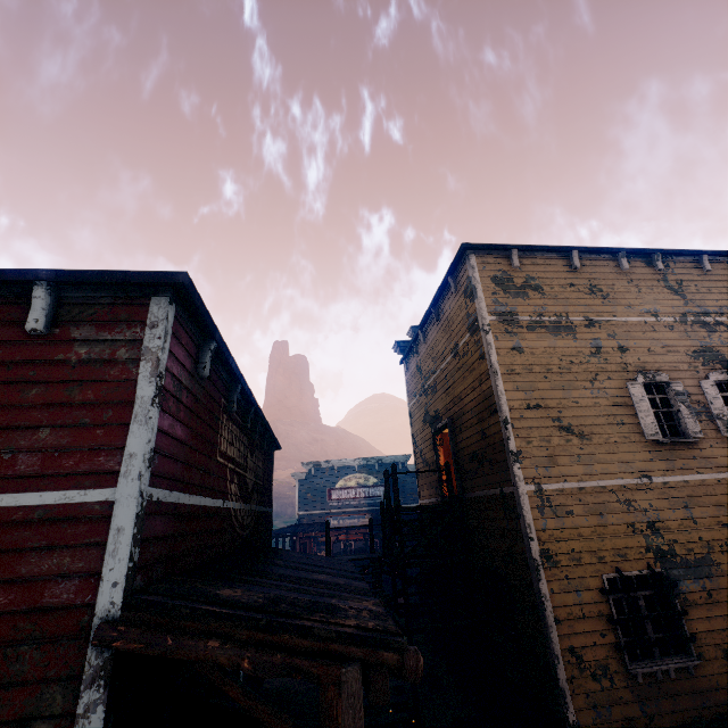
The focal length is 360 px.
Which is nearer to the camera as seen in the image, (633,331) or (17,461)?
(17,461)

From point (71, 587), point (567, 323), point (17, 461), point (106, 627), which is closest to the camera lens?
point (106, 627)

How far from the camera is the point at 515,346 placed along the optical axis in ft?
29.0

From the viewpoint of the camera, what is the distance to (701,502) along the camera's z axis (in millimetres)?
7863

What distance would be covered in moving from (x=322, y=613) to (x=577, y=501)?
6.39m

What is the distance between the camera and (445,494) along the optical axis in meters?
12.0

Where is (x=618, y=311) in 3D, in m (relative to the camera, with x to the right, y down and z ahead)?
(6.71, -1.40, 9.61)

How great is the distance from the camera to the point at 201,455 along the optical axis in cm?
499

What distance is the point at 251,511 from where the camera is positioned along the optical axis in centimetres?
857

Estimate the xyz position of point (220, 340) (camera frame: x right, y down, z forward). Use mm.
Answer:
(-2009, -326, 5082)

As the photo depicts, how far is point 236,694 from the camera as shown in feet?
8.58

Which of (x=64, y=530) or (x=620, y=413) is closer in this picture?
(x=64, y=530)

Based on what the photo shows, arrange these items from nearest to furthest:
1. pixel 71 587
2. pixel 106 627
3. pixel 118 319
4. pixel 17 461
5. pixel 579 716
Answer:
pixel 106 627 → pixel 71 587 → pixel 17 461 → pixel 118 319 → pixel 579 716

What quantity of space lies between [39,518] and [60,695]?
127 centimetres

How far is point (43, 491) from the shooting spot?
3062 millimetres

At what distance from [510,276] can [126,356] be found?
895 cm

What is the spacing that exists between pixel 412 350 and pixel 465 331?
5.56 meters

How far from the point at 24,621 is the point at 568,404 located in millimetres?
9266

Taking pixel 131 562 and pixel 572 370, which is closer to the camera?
pixel 131 562

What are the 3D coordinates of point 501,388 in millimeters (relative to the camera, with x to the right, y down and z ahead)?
(3136, 560, 8328)

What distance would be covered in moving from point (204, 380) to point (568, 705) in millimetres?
8063

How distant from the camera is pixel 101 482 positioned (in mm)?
3145

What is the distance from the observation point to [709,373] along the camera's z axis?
9.09 meters
